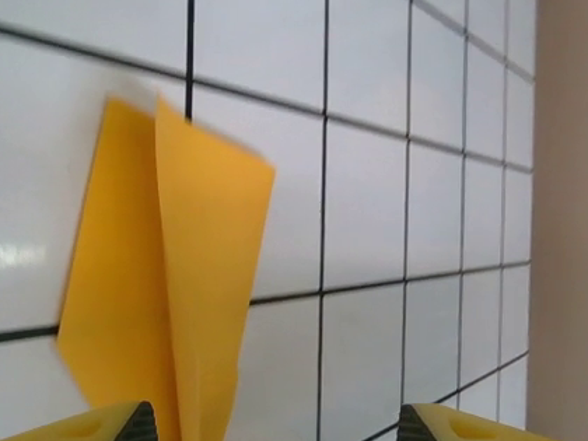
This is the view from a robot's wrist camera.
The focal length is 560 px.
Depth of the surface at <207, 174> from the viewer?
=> I'd say 24.4 cm.
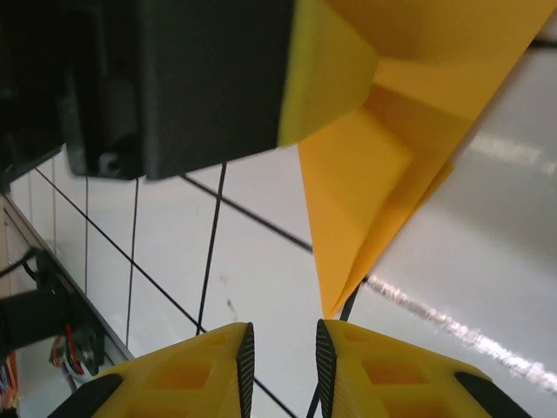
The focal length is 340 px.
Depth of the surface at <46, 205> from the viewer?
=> I'd say 45.4 cm.
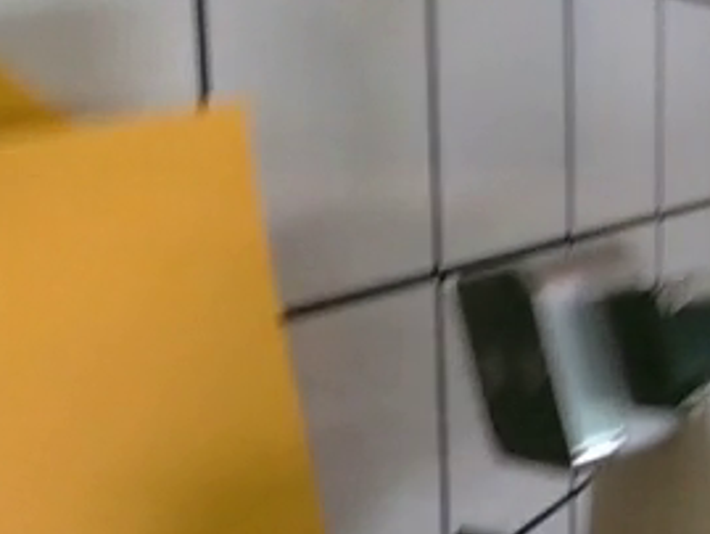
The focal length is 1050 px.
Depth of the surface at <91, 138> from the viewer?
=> I'd say 18.8 cm.
